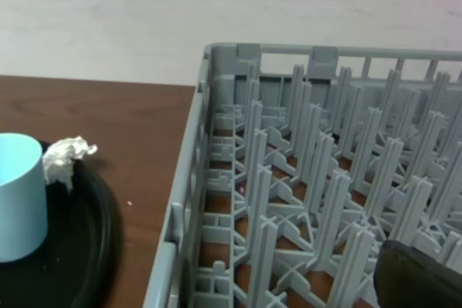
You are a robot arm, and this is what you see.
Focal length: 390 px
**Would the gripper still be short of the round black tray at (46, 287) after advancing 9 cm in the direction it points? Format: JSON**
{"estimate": true}

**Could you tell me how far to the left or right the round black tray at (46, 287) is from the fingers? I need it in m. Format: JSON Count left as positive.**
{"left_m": 0.102}

